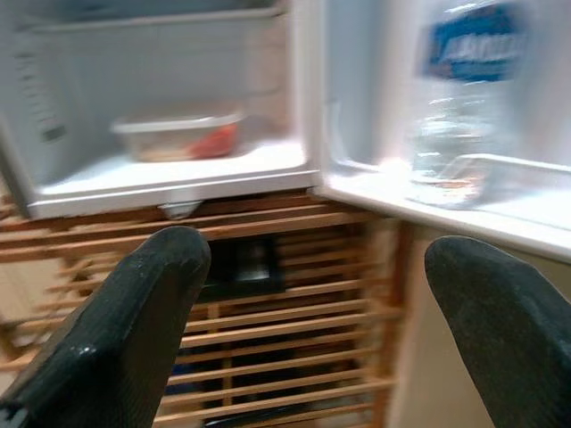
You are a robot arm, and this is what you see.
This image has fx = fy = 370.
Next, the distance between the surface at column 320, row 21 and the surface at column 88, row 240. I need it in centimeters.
Just about 37.6 centimeters.
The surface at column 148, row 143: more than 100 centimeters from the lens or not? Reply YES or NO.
NO
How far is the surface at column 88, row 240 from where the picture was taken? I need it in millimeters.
459 millimeters from the camera.
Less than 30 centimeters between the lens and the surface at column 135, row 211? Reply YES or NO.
NO
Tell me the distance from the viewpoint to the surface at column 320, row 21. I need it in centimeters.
31.0 centimeters or so.
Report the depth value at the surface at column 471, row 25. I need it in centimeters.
Depth: 23.8 centimeters.
